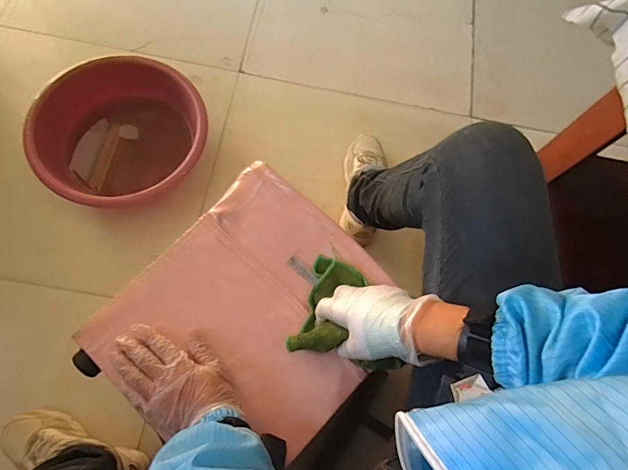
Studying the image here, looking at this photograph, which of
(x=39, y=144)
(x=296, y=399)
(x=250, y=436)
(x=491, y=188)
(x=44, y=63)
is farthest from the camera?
(x=44, y=63)

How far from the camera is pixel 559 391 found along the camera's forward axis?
0.193m

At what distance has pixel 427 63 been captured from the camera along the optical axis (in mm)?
1080

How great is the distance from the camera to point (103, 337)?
49.4 centimetres

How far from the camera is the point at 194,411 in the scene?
17.33 inches

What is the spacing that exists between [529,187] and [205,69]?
2.875 ft

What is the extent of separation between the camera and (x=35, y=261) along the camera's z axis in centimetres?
84.7

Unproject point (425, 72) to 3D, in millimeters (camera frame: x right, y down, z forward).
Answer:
(296, -432, 1079)

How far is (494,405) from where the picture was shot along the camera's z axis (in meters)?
0.205

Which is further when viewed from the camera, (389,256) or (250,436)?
(389,256)

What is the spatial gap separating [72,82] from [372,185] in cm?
65.0

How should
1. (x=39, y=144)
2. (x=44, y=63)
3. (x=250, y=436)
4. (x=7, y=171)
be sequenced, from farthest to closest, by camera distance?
(x=44, y=63), (x=7, y=171), (x=39, y=144), (x=250, y=436)

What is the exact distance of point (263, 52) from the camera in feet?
3.543

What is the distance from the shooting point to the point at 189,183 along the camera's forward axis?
36.41 inches

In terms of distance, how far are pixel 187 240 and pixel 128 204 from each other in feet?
1.254

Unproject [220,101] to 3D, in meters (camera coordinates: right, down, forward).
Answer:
(-0.236, -0.336, 1.014)

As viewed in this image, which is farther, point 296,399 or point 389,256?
point 389,256

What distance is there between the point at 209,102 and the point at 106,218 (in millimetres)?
375

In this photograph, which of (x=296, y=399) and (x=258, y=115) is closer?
(x=296, y=399)

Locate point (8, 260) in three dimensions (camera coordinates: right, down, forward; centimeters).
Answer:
(-64.2, 5.5, 84.1)

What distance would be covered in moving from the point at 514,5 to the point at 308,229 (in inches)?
42.27

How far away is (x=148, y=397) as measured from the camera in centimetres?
45.7

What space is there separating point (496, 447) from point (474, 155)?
1.033 ft
